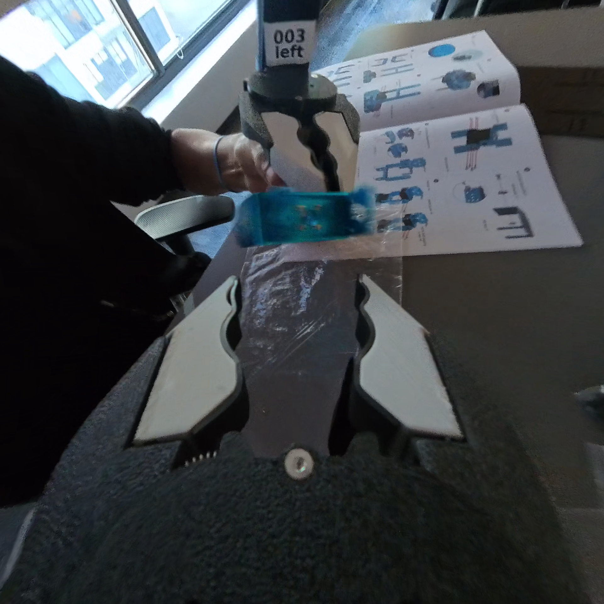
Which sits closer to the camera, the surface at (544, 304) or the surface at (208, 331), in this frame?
surface at (208, 331)
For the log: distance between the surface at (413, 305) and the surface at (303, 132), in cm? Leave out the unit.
17.9
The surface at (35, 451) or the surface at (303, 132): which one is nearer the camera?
surface at (303, 132)
